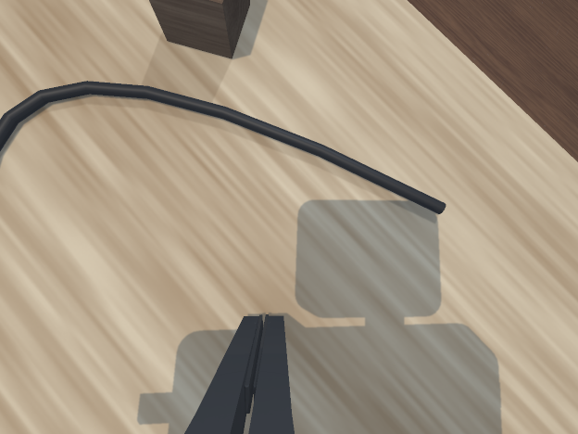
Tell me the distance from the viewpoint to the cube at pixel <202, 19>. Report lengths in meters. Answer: 0.116 m
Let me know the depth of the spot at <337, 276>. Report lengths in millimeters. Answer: 121 mm
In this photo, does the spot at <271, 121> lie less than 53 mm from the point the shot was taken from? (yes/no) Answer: no
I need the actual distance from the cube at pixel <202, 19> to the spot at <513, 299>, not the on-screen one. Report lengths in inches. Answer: 6.5 in
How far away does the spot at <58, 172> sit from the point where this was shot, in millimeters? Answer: 122 mm
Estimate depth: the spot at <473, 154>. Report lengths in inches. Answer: 5.3 in
